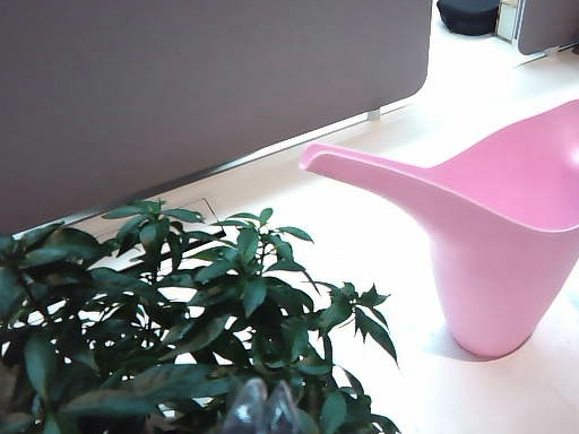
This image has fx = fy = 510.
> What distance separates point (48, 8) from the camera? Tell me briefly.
55.8 cm.
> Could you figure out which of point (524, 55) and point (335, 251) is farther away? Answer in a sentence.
Point (524, 55), it's more distant.
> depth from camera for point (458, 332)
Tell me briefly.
Approximately 49.0 cm.
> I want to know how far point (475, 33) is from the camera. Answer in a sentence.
The camera is 106.6 cm from point (475, 33).
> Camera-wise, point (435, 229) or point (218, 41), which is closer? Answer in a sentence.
Point (435, 229) is closer to the camera.
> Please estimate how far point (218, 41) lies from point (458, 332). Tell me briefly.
Just about 45.2 cm.
